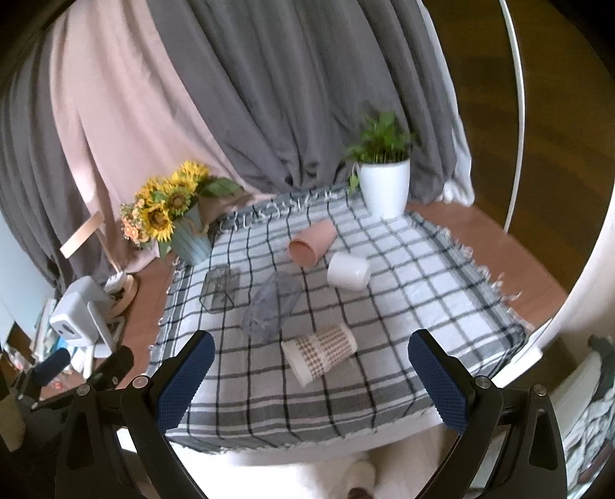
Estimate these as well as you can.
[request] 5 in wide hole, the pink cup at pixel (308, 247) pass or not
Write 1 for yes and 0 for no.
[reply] 1
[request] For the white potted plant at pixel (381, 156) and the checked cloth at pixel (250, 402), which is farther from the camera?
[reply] white potted plant
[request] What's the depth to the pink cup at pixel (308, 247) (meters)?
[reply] 0.521
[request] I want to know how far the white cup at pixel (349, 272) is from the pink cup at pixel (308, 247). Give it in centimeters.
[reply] 14.6
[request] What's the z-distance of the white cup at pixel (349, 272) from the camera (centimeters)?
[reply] 40.4
